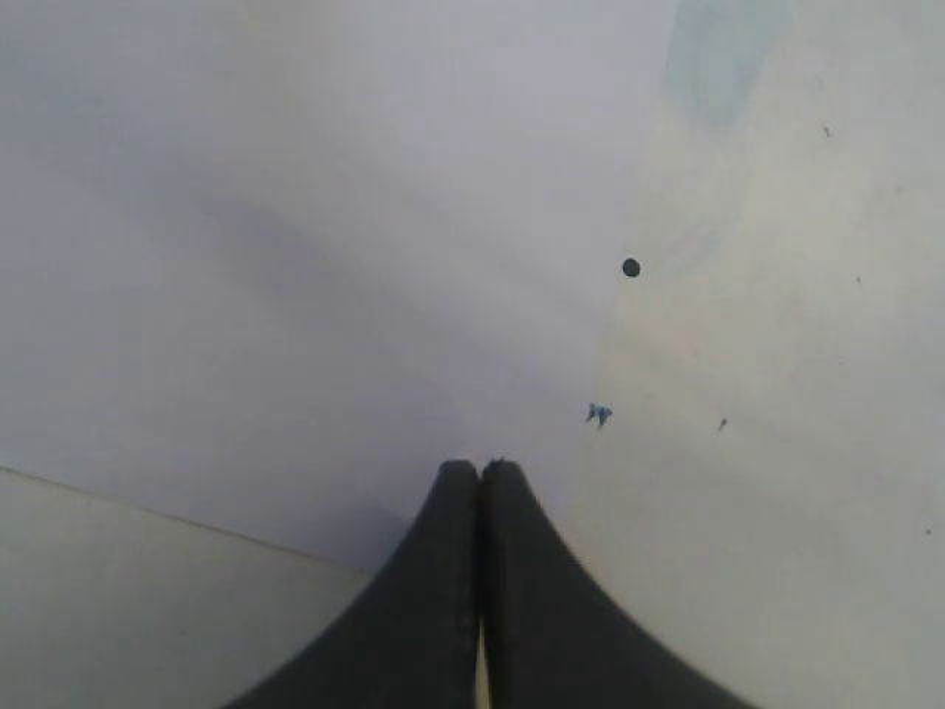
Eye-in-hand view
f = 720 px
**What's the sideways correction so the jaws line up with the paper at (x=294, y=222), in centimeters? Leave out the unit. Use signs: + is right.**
-3.3

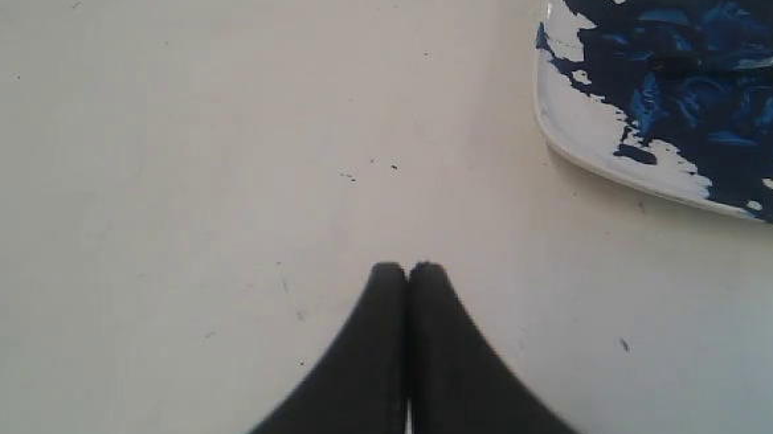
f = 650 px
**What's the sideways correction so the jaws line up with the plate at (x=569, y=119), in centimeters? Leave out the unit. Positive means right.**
8.6

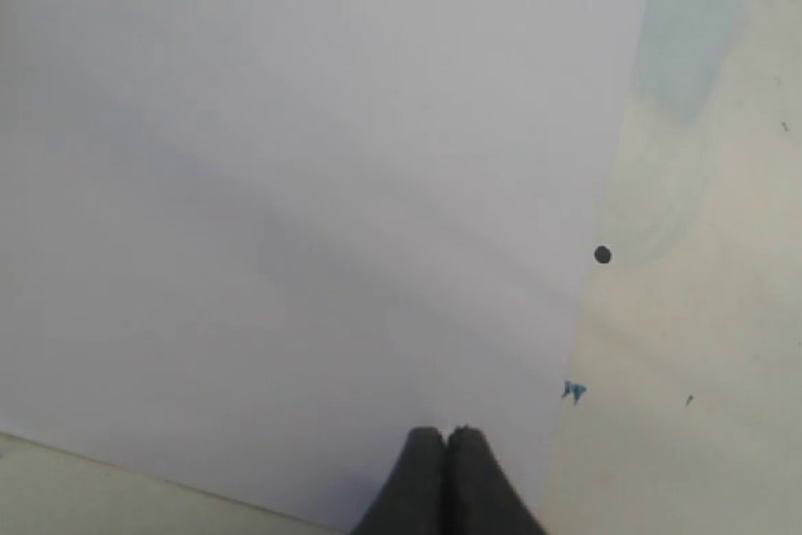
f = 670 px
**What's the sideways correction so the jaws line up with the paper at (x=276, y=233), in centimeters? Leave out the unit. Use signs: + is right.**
-3.2

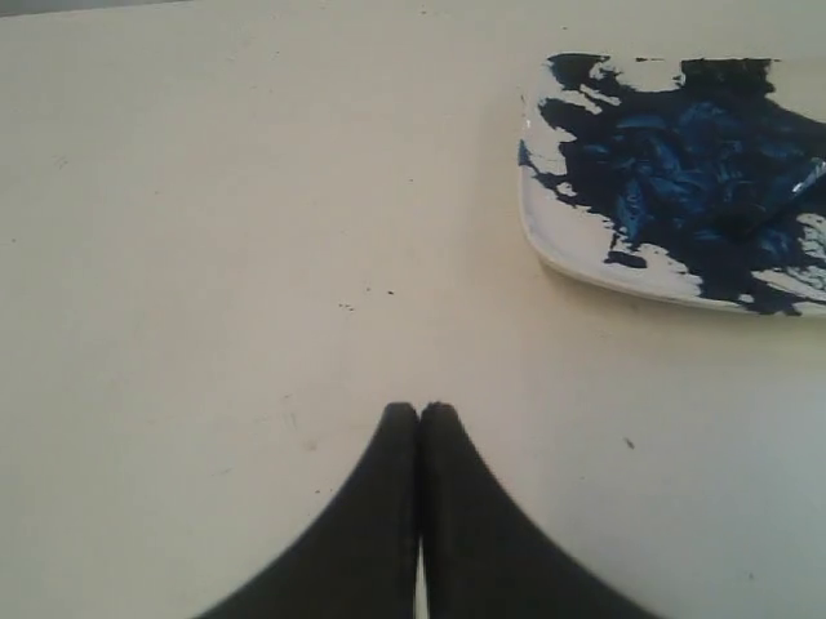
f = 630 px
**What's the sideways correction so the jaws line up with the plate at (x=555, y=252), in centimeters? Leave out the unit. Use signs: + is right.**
6.7

